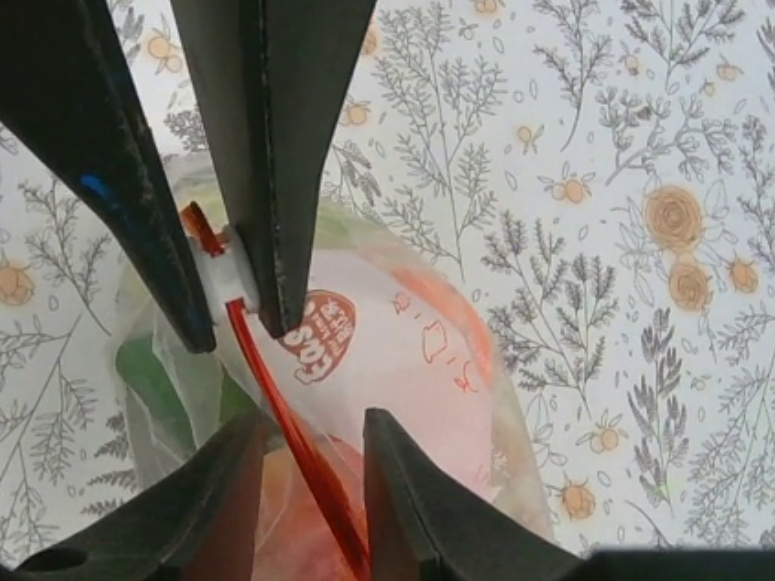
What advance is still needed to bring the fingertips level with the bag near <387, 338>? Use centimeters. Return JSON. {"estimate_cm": 2.9}
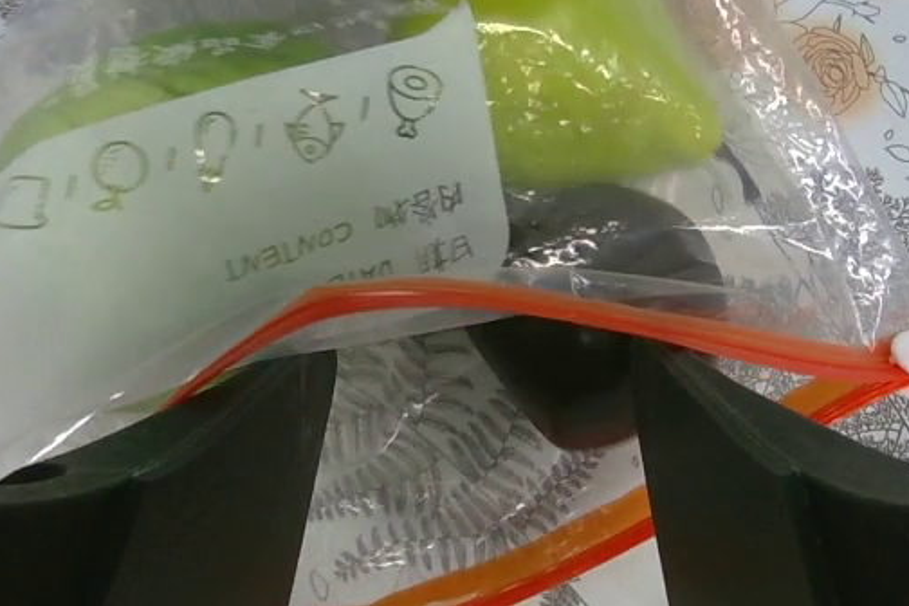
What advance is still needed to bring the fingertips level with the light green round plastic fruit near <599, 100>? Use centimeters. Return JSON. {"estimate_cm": 4.6}
